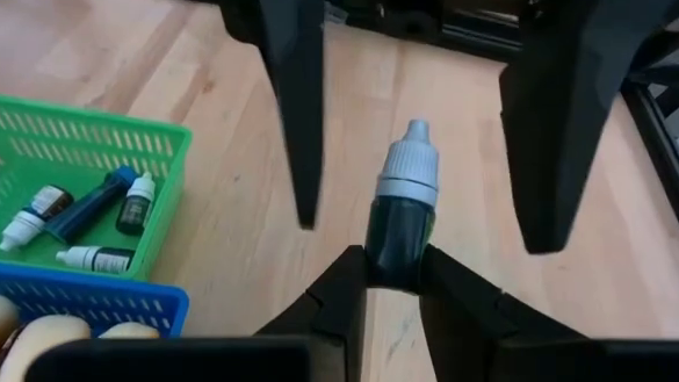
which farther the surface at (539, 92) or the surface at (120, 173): the surface at (120, 173)
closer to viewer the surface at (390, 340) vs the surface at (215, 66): the surface at (390, 340)
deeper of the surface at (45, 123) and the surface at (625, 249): the surface at (625, 249)
